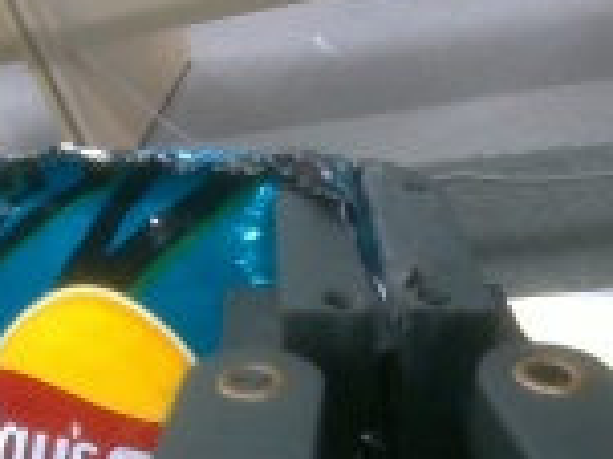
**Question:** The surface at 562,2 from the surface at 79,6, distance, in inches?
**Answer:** 41.0 inches

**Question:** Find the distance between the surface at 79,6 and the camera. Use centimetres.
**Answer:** 155.1 centimetres

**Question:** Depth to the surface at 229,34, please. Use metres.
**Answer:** 2.247 metres

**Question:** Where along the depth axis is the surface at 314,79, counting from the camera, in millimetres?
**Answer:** 1959 millimetres

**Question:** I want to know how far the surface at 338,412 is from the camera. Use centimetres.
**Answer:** 8.4 centimetres

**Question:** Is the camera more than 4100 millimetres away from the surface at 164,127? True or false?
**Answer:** False

